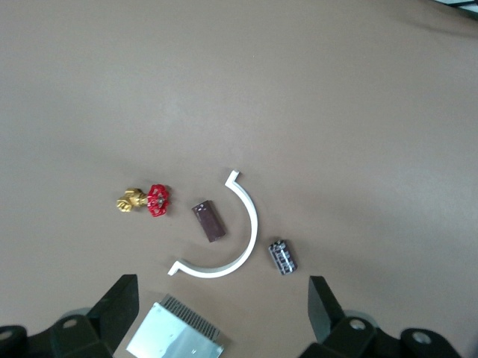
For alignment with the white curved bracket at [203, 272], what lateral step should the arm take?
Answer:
left: 5.0 centimeters
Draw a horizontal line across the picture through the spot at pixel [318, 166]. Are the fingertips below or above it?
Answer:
below
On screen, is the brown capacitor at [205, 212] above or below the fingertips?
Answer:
above
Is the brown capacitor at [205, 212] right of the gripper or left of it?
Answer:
left
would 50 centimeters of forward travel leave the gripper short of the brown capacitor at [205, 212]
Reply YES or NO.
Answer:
NO
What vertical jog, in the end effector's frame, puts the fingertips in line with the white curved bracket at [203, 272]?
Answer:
down: 10.7 centimeters
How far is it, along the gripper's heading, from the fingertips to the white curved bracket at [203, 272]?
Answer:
approximately 28.7 centimeters
